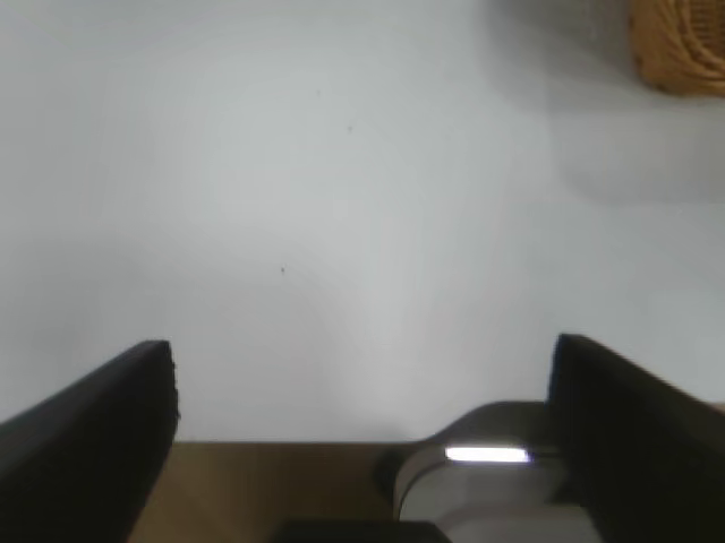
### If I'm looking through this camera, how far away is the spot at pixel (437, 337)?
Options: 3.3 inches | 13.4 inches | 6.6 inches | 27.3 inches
13.4 inches

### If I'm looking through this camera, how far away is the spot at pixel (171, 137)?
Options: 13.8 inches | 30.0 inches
13.8 inches

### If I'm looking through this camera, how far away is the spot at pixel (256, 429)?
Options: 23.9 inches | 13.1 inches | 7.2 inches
13.1 inches

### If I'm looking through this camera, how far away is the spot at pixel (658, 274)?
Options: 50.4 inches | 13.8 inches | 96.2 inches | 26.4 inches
13.8 inches

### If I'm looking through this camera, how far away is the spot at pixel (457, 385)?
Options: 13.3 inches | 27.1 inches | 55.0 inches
13.3 inches

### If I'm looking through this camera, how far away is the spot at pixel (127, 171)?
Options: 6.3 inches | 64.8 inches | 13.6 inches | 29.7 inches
13.6 inches

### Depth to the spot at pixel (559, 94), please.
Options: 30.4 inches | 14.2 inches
14.2 inches

